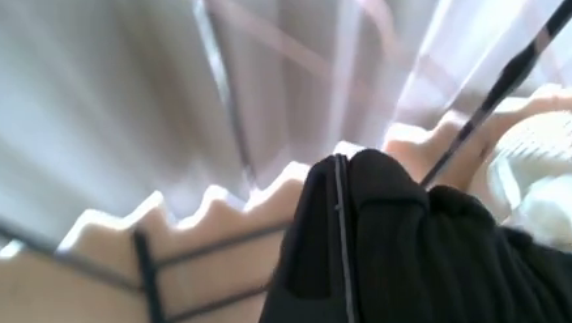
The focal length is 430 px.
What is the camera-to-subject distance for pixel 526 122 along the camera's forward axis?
43.52 inches

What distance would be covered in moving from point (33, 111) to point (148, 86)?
0.194m

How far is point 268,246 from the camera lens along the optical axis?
1.297 meters

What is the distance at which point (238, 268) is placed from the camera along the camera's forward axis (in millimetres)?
1273

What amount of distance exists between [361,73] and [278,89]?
20.0 cm

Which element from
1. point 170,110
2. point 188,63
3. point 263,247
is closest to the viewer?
point 188,63

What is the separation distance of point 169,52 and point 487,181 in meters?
0.850

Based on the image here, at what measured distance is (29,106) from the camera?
0.763 metres

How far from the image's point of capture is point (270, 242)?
1300 mm

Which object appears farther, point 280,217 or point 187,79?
point 280,217

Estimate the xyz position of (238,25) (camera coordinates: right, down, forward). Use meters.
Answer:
(-0.076, -0.220, 0.716)

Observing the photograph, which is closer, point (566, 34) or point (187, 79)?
point (187, 79)

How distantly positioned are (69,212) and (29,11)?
726 mm

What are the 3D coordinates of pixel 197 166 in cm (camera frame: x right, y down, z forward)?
(-23.9, 1.5, 119.8)

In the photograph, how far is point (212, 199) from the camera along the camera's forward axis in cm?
135.7

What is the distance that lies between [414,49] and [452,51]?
0.653 feet

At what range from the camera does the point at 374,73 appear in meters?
1.016

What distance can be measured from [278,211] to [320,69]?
54.6 centimetres

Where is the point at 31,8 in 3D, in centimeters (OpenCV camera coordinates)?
(-33.1, -19.9, 59.9)

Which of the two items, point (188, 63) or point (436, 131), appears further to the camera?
point (436, 131)

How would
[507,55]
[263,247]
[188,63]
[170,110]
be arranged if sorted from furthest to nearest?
[263,247]
[507,55]
[170,110]
[188,63]

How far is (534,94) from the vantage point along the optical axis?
1.423 m

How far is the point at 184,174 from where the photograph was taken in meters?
1.181
